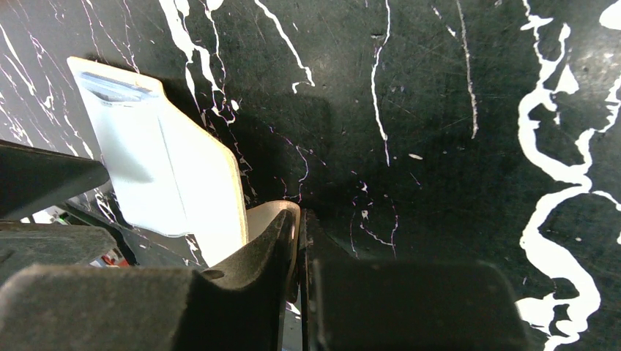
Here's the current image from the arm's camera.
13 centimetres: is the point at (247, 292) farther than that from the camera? No
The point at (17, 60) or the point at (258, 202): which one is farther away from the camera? The point at (17, 60)
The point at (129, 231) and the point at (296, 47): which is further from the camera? The point at (129, 231)
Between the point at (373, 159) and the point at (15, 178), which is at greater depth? The point at (15, 178)
